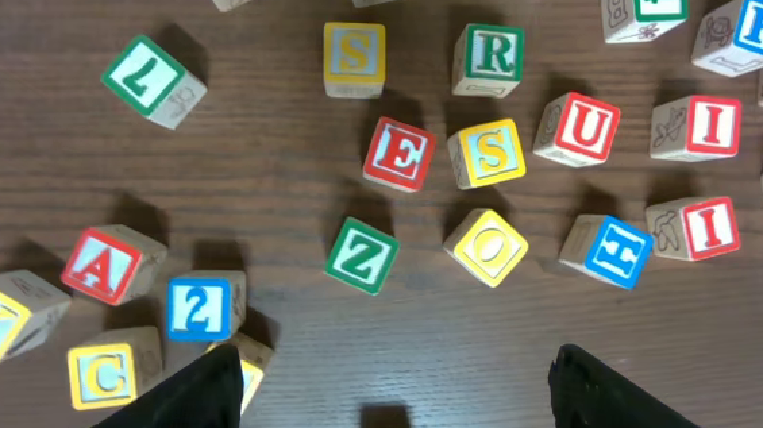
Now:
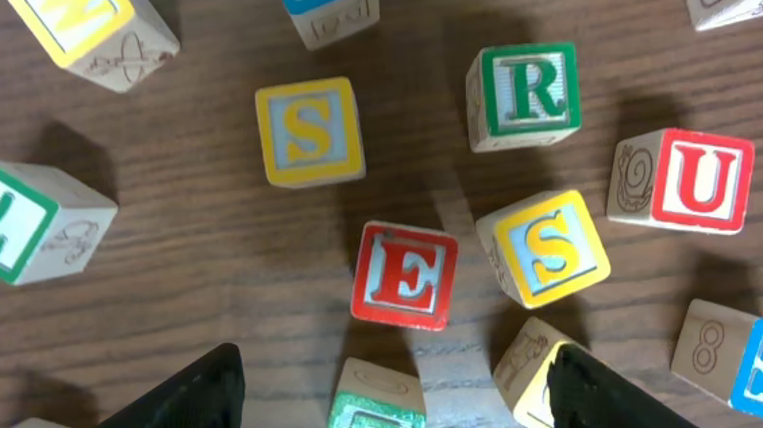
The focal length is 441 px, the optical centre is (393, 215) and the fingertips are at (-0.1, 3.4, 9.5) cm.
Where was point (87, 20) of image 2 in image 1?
out of view
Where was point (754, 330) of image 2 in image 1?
[604, 222]
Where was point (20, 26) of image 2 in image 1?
out of view
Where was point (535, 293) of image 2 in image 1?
[478, 178]
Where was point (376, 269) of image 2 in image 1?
[383, 146]
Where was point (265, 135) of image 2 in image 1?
[326, 50]
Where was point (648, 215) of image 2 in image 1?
[553, 143]
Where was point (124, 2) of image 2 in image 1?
out of view
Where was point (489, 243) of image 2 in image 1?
[454, 150]
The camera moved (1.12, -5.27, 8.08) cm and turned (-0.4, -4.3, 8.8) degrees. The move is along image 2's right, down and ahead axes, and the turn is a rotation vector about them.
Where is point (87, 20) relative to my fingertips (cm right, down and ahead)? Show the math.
In image 1: out of view, so can't triangulate
Estimated depth ≈ 13.5 cm
Right of the camera = (x - centre x) · depth / focal length = (87 - 393) · 13.5 / 441 = -9.4 cm
Down from the camera = (y - centre y) · depth / focal length = (20 - 215) · 13.5 / 441 = -6.0 cm
From the fingertips = (right, down, depth) - fingertips = (-9.4, -6.0, 13.5) - (-0.1, 3.4, 9.5) = (-9.3, -9.4, 4.0) cm
Between the fingers? no
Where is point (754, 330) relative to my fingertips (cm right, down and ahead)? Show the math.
In image 1: (604, 222)
Lens distortion: small
Without the rotation = (604, 222) rotated by (0.4, 4.3, -8.8) degrees = (644, 183)
Disparity in y = 183 - 330 = -147 px
Pixels from centre = 183 - 215 = -32 px
Depth = (focal length · move down - pixels from centre · move ahead) / disparity = (441 · (-5.27) - (-32) · 8.08) / (-147) = (-2324.07 - (-258.56)) / (-147) = -2065.51 / (-147) = 14.1 cm
Right of the camera = (x - centre x) · depth / focal length = (754 - 393) · 14.1 / 441 = 11.5 cm
Down from the camera = (y - centre y) · depth / focal length = (330 - 215) · 14.1 / 441 = 3.7 cm
From the fingertips = (right, down, depth) - fingertips = (11.5, 3.7, 14.1) - (-0.1, 3.4, 9.5) = (11.6, 0.3, 4.6) cm
Between the fingers? no
